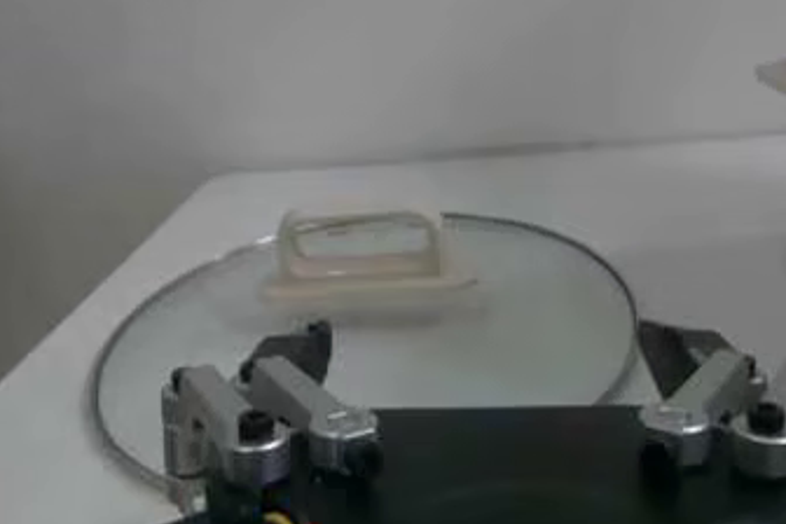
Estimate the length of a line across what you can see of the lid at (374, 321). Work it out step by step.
Real size ≈ 29.3 cm
Edge pixels: (93, 372), (620, 278)
Size in the image = √((620 - 93)² + (372 - 278)²) = 535 px
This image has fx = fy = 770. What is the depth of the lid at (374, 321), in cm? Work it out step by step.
Distance = focal length × real size / size in the image = 770 × 29.3 / 535 = 42.2 cm
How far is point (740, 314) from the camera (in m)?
0.397
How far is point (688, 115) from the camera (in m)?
0.680
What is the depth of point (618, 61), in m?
0.669
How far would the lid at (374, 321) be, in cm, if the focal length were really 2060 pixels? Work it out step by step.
Distance = focal length × real size / size in the image = 2060 × 29.3 / 535 = 112.8 cm
